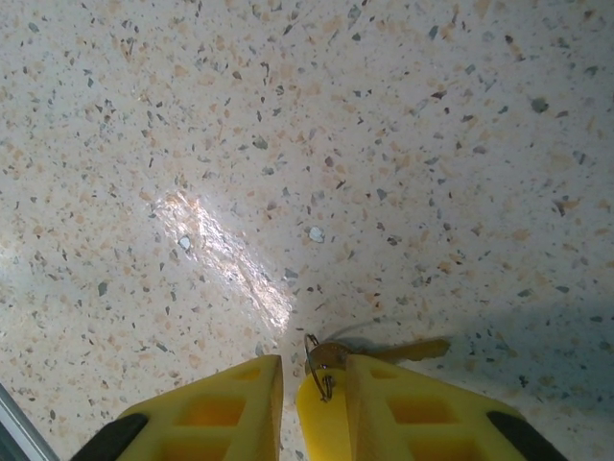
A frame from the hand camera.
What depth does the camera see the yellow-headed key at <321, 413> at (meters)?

0.096 m

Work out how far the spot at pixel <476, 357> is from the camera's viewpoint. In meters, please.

0.095 m

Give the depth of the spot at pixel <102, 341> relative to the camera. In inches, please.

5.0 in

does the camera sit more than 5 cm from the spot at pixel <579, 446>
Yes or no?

yes

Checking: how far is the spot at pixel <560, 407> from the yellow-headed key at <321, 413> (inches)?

2.3 in

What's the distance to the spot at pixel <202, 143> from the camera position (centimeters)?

11.0 cm

